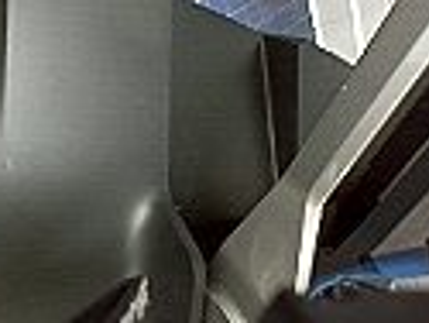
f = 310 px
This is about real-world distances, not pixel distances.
<question>How much distance lies between the spot at pixel (32, 18) and the spot at pixel (101, 259), point to point? Answer in a sentence.</question>
<answer>The segment joining the spot at pixel (32, 18) and the spot at pixel (101, 259) has a length of 16.3 centimeters.</answer>
<question>How much distance lies between the spot at pixel (84, 207) and the spot at pixel (204, 136), point to point? Answer in a sentence.</question>
<answer>The segment joining the spot at pixel (84, 207) and the spot at pixel (204, 136) has a length of 15.8 centimeters.</answer>
<question>How much distance lies between the spot at pixel (193, 73) and the spot at pixel (122, 39), point to point? Answer in a sentence.</question>
<answer>The segment joining the spot at pixel (193, 73) and the spot at pixel (122, 39) has a length of 11.2 centimeters.</answer>
<question>is the spot at pixel (101, 259) more distant from the lens than the spot at pixel (204, 136)
Answer yes or no.</question>
<answer>No.</answer>
<question>Depth-wise, which is further back, the spot at pixel (193, 73) or the spot at pixel (32, 18)? Answer in a sentence.</question>
<answer>Comparing the spot at pixel (193, 73) with the spot at pixel (32, 18), the object at greater depth is the spot at pixel (193, 73).</answer>
<question>Could you estimate how far the spot at pixel (266, 94) is from the camera? Answer in a sentence.</question>
<answer>The range from the camera to the spot at pixel (266, 94) is 40.8 centimeters.</answer>
<question>distance camera the spot at pixel (122, 39)
Answer in a sentence.</question>
<answer>Relative to the camera, the spot at pixel (122, 39) sits at a depth of 22.4 centimeters.</answer>
<question>what depth is the spot at pixel (84, 207) at
Answer in a sentence.</question>
<answer>The depth of the spot at pixel (84, 207) is 20.2 centimeters.</answer>
